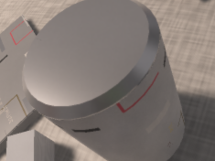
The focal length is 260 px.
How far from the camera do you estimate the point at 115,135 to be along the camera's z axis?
12.3 centimetres

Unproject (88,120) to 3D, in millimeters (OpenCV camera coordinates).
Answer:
(-8, 16, 107)

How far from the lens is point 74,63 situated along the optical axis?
0.382 ft

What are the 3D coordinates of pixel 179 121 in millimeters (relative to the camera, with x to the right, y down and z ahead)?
(48, 27, 167)

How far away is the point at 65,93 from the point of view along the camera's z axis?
0.358 feet

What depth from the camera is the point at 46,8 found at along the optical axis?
35.7cm

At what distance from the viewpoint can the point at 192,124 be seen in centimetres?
19.2

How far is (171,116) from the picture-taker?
14.7 centimetres

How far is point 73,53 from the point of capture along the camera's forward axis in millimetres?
120

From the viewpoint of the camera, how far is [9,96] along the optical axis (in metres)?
0.27

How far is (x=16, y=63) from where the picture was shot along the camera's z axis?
0.30 metres
